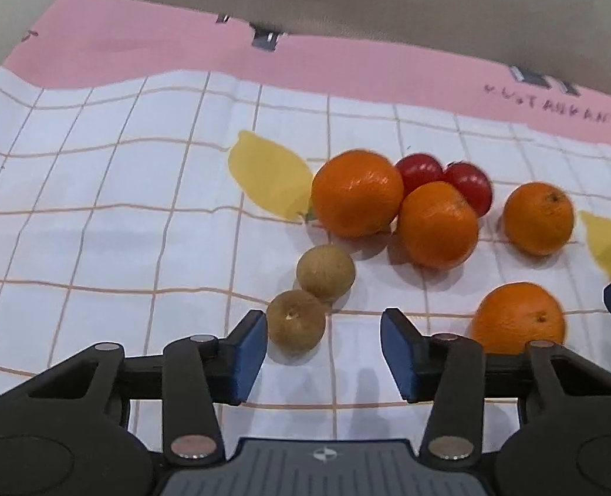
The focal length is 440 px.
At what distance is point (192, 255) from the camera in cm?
21.2

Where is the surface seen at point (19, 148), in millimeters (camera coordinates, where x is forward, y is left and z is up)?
(264, 208, 67)

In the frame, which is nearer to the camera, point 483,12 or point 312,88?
point 312,88

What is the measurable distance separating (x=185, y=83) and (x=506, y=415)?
0.28 metres

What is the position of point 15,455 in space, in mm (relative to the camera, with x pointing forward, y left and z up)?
(53, 46, -34)

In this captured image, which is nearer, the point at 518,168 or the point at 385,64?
the point at 518,168

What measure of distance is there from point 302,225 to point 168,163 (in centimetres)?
8.8

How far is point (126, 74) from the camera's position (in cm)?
29.9

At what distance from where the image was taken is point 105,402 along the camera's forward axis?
73mm

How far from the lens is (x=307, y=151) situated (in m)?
0.27

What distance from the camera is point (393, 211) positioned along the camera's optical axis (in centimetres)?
21.5

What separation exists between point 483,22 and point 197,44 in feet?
0.92

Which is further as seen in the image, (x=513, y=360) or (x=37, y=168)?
(x=37, y=168)

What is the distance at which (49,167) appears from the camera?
25.2 cm

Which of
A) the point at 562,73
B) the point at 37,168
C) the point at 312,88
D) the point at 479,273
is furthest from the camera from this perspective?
the point at 562,73

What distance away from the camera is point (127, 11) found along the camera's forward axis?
34.7 centimetres

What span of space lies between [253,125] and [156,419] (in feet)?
0.61

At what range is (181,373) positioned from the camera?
3.45 inches

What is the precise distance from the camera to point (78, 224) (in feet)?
0.73

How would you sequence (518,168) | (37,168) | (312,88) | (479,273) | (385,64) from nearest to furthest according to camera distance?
(479,273), (37,168), (518,168), (312,88), (385,64)

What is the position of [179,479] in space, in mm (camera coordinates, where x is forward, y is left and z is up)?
(56, 18, -34)

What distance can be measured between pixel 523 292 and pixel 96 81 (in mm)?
325

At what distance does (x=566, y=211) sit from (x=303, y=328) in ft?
0.54
